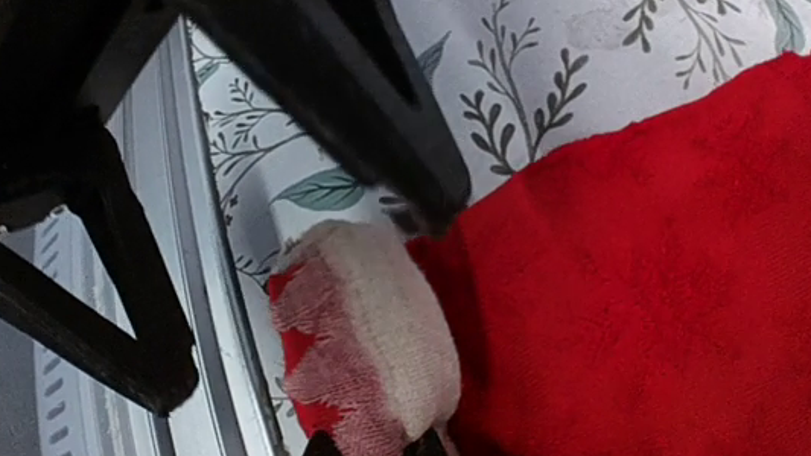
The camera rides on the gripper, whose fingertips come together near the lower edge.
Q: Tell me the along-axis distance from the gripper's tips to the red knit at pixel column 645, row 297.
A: 1.0 centimetres.
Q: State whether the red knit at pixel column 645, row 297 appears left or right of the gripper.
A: Right.
